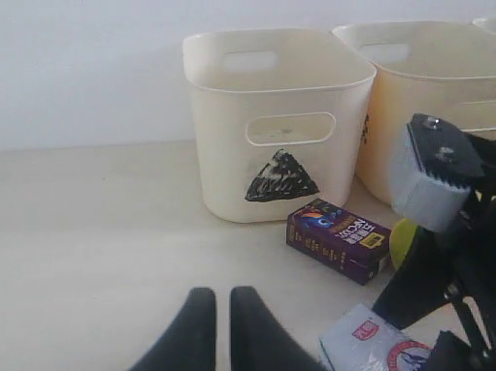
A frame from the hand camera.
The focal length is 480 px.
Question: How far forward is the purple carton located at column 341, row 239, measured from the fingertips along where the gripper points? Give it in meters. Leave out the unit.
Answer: 0.266

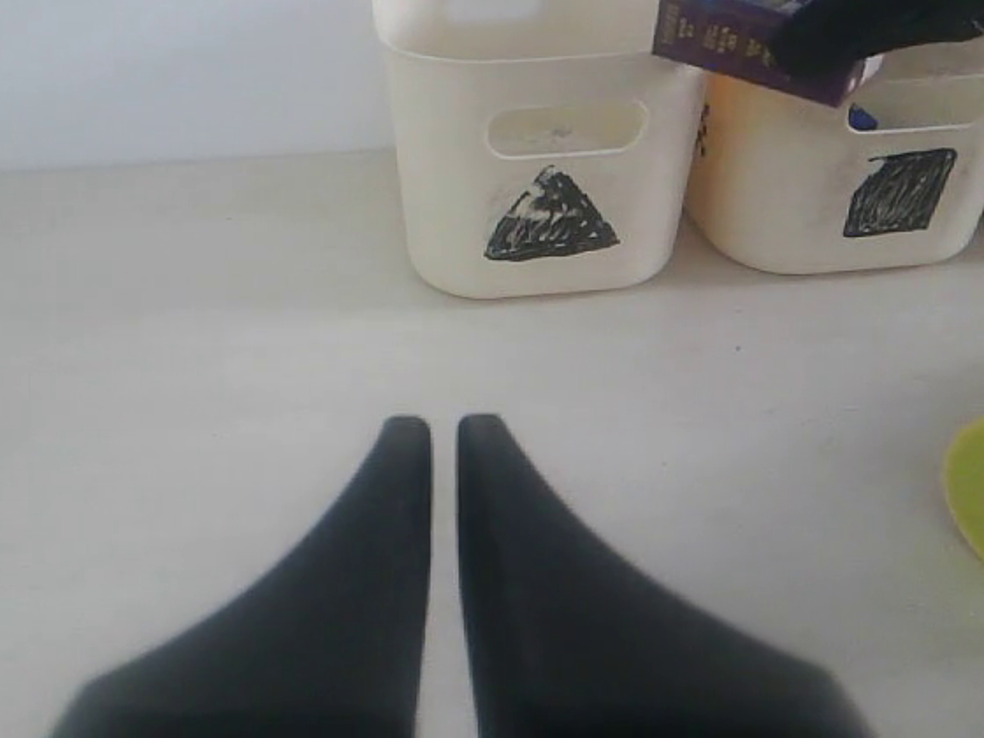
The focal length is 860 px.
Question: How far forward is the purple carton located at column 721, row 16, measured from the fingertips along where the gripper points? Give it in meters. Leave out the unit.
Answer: 0.281

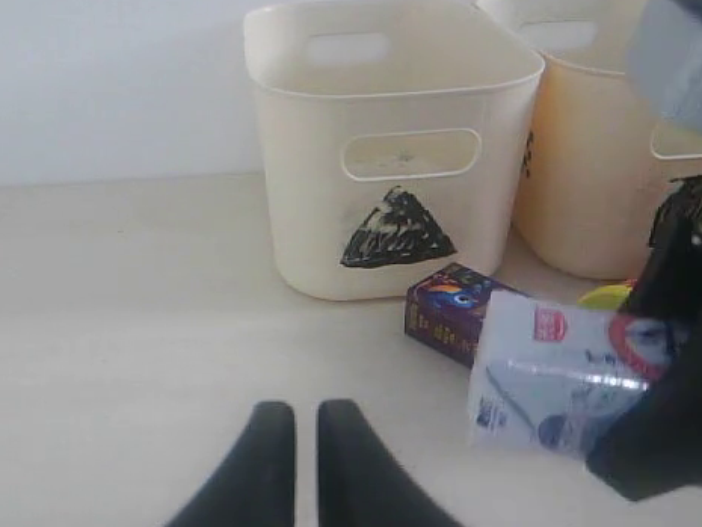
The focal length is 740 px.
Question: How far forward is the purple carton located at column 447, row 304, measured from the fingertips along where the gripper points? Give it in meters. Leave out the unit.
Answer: 0.290

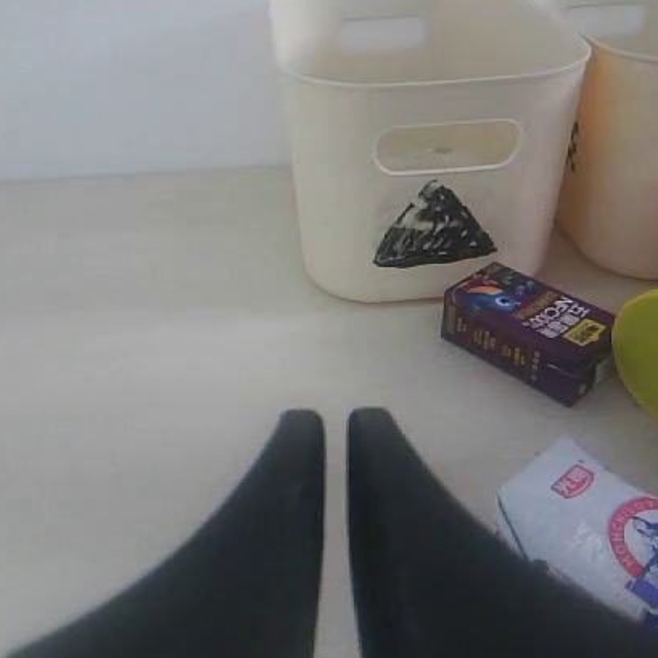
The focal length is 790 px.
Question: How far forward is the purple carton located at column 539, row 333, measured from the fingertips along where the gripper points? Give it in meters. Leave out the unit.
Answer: 0.264

